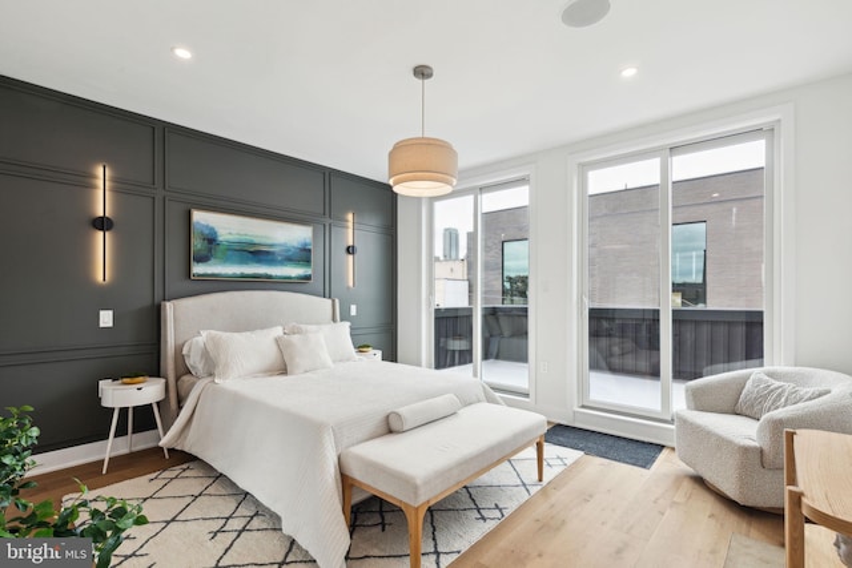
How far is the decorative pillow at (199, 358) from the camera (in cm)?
337.3
